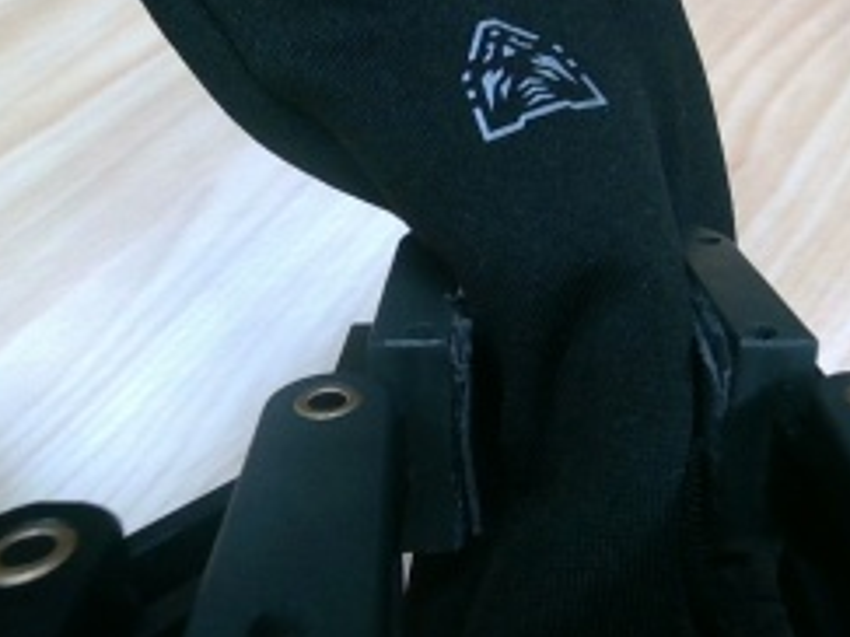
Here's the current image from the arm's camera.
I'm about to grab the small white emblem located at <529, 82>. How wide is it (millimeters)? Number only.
14
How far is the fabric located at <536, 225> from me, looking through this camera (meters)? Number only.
0.091
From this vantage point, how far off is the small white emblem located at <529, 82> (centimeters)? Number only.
9.4
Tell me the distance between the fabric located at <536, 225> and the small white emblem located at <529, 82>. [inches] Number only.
0.7
